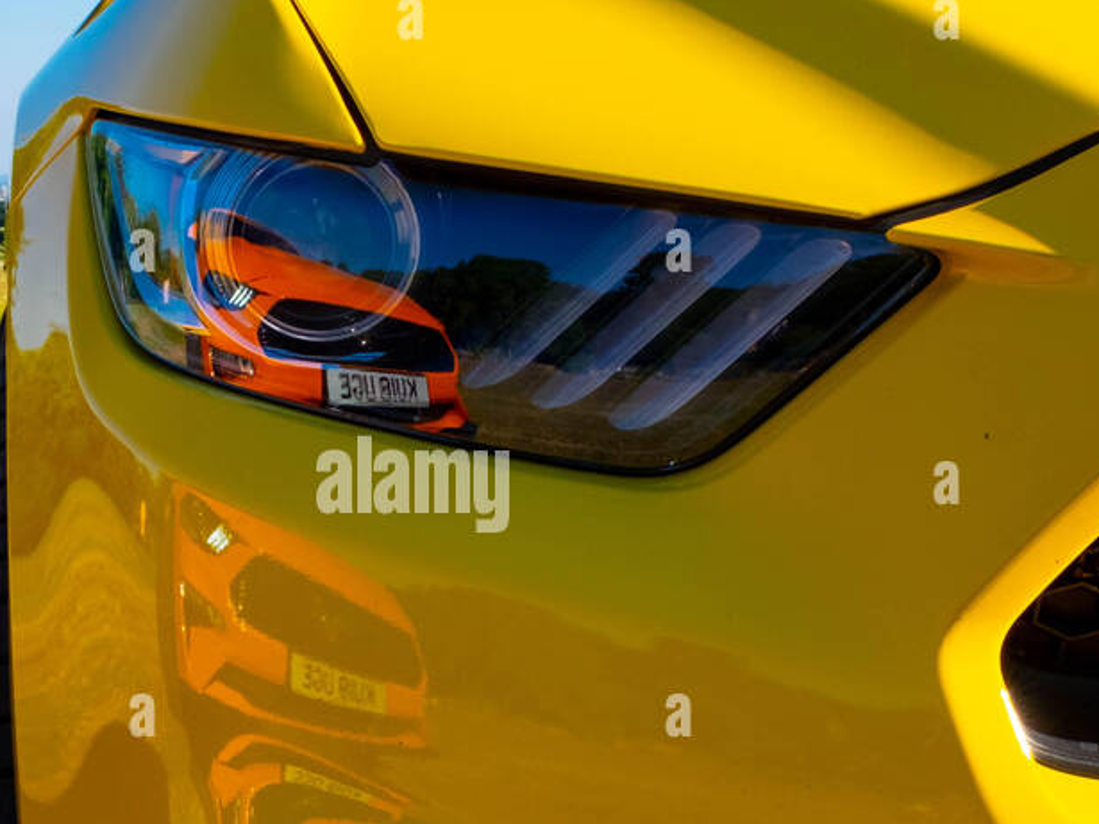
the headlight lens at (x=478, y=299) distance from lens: 134.4cm
